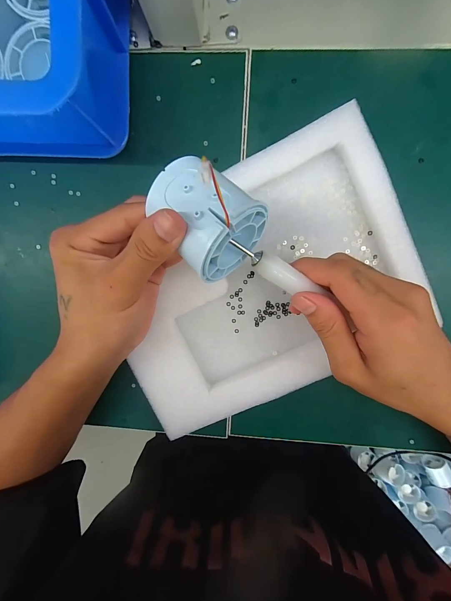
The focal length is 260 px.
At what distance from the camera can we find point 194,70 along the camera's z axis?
0.224 metres

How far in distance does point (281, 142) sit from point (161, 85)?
0.122 metres

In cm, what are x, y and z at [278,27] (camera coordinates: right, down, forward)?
(5.0, -25.8, 25.2)

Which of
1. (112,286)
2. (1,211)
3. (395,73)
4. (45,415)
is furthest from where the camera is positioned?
(1,211)

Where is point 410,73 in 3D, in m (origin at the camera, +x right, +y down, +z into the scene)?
(0.150, -0.183, 0.216)

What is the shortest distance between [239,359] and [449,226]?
0.218 m

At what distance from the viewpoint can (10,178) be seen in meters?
0.244

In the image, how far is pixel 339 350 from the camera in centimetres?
16.4

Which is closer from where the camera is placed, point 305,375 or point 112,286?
point 112,286

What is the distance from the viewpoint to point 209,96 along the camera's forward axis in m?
0.227

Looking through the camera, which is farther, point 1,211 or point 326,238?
point 1,211

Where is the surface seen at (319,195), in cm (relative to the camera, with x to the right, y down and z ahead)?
(7.8, -8.6, 21.8)

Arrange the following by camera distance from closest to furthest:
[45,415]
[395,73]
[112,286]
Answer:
[112,286] → [45,415] → [395,73]

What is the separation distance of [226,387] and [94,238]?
6.15 inches

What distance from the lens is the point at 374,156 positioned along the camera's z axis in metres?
0.196

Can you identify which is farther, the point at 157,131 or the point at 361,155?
the point at 157,131

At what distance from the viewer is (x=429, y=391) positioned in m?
0.153

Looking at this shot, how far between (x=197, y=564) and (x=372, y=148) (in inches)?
12.92

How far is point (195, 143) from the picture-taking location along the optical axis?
0.760 feet

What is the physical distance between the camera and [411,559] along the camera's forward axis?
19.5cm

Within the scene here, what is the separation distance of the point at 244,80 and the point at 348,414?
316 millimetres

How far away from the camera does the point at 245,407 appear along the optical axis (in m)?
0.226

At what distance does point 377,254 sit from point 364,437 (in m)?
0.179
